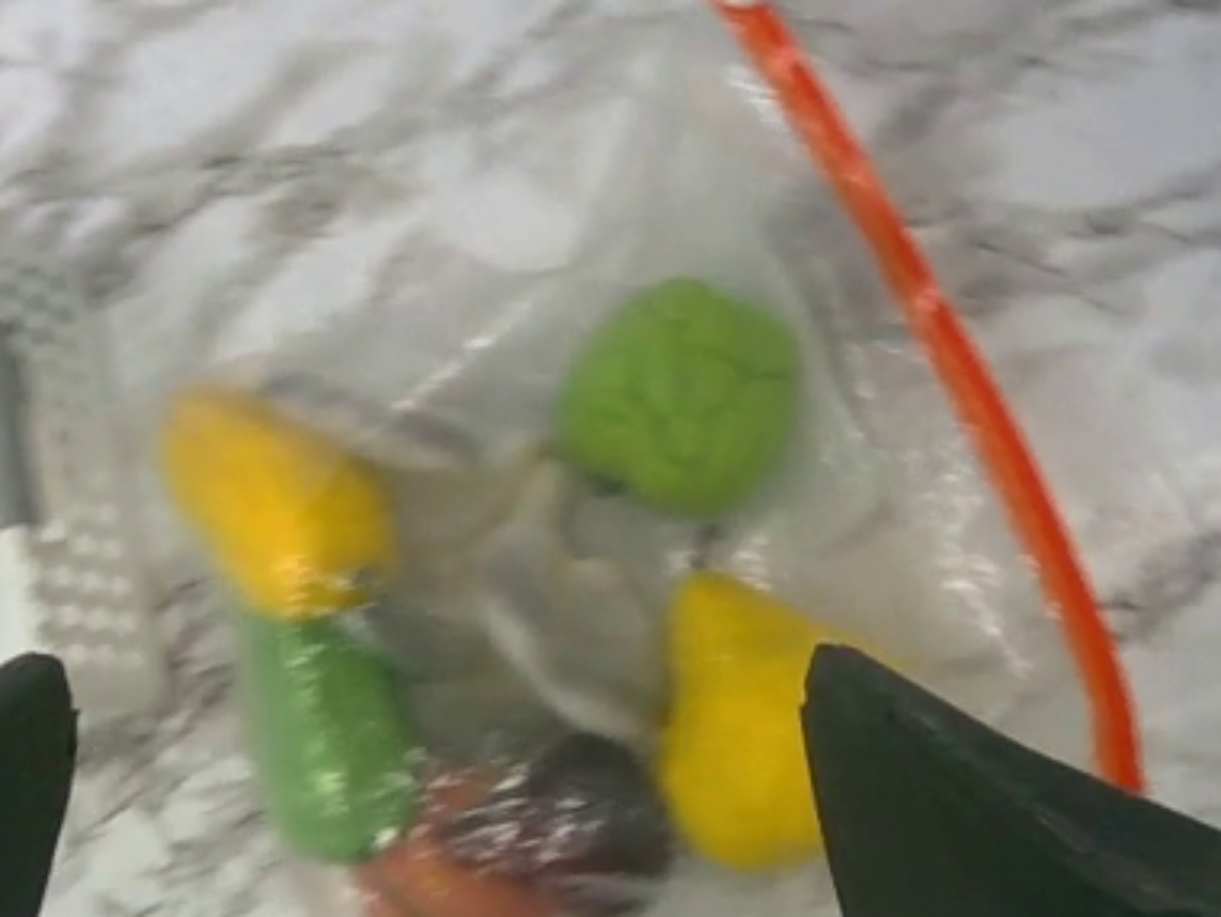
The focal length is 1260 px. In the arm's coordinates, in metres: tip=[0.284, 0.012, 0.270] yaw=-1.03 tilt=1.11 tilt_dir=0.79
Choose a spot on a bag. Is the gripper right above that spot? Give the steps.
Bag: pixel (559, 585)
Where the gripper would land: (860, 712)
Offset right in the picture ≈ -0.072 m
Offset up in the picture ≈ 0.037 m
Picture right, in the arm's axes = (cos(yaw), sin(yaw)) = (cos(-1.03), sin(-1.03)) = (0.515, -0.857)
Picture up, in the arm's axes = (-sin(yaw), cos(yaw)) = (0.857, 0.515)
Move = offset right × picture right + offset up × picture up = -0.072 × (0.515, -0.857) + 0.037 × (0.857, 0.515) = (-0.005, 0.081) m
New position = tip + move = (0.284, 0.012) + (-0.005, 0.081) = (0.279, 0.093) m
Distance to move = √((-0.005)² + 0.081²) = 0.081 m
Lined up (within 0.02 m)? 0.081 ≥ 0.02, so no
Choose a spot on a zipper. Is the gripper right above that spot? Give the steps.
Zipper: pixel (937, 341)
Where the gripper would land: (860, 712)
Offset right in the picture ≈ 0.031 m
Offset up in the picture ≈ 0.108 m
Picture right, in the arm's axes = (cos(yaw), sin(yaw)) = (cos(-1.03), sin(-1.03)) = (0.515, -0.857)
Picture up, in the arm's axes = (-sin(yaw), cos(yaw)) = (0.857, 0.515)
Move = offset right × picture right + offset up × picture up = 0.031 × (0.515, -0.857) + 0.108 × (0.857, 0.515) = (0.109, 0.029) m
New position = tip + move = (0.284, 0.012) + (0.109, 0.029) = (0.393, 0.041) m
Distance to move = √(0.109² + 0.029²) = 0.113 m
Lined up (within 0.02 m)? 0.113 ≥ 0.02, so no
